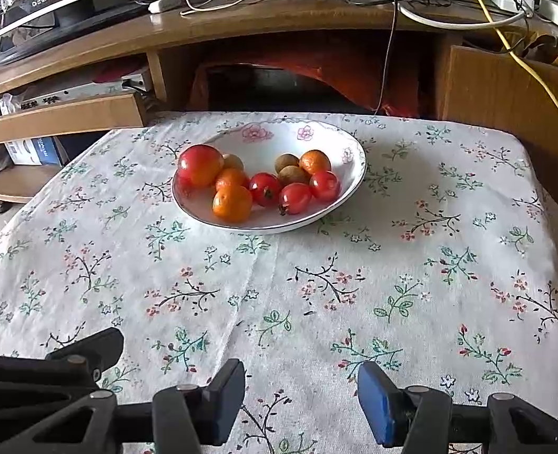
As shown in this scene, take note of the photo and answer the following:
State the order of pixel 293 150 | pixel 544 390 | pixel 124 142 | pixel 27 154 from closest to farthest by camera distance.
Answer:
1. pixel 544 390
2. pixel 293 150
3. pixel 124 142
4. pixel 27 154

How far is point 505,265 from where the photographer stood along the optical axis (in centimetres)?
27.0

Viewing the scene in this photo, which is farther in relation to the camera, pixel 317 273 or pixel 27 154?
pixel 27 154

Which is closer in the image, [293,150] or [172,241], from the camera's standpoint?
[172,241]

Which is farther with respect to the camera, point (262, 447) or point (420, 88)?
point (420, 88)

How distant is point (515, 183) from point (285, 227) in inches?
9.37

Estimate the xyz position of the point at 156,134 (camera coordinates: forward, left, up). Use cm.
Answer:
(52.5, 17.1, 13.4)

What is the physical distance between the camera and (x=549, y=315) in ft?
0.745

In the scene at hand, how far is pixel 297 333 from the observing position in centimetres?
26.3

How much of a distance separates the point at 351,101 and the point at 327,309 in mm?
357

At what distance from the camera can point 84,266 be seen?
0.341 meters

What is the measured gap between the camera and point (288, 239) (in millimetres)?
334

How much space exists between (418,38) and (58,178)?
24.74 inches

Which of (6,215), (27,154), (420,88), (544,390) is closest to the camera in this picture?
(544,390)

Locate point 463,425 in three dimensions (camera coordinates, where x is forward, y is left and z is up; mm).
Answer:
(81, -46, -49)

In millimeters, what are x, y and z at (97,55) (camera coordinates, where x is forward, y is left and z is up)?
(489, 264, 256)

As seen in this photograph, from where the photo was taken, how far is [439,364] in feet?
0.738

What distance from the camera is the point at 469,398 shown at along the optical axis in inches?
7.93

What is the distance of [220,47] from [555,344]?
61.3cm

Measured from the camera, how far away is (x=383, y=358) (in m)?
0.236

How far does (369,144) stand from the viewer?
430 millimetres

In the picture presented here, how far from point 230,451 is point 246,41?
589 mm

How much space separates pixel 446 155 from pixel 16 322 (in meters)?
0.464
